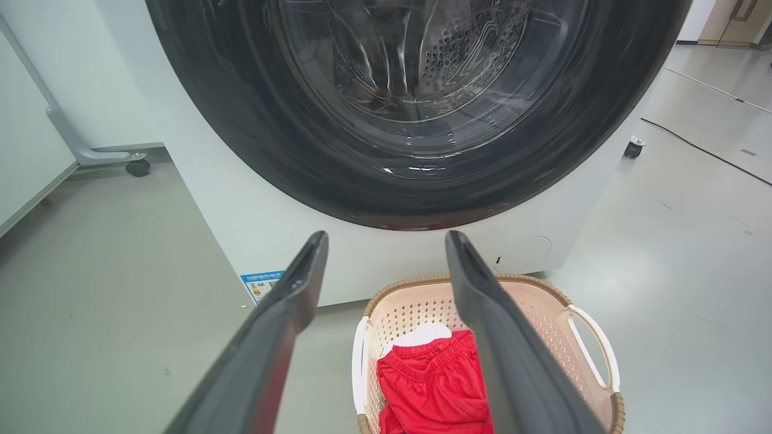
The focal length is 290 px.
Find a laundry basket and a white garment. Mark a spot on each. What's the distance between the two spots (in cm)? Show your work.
Laundry basket: pixel (411, 303), depth ≈ 45.3 cm
White garment: pixel (432, 330), depth ≈ 47.9 cm
Gap in the image plane ≈ 6.3 cm
Depth gap = 47.9 − 45.3 = 2.6 cm
Total distance = √(gap in the image plane² + depth gap²) = √(6.3² + 2.6²) = 6.8 cm
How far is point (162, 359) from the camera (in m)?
0.49
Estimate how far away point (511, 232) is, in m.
0.49
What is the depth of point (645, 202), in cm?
89.4
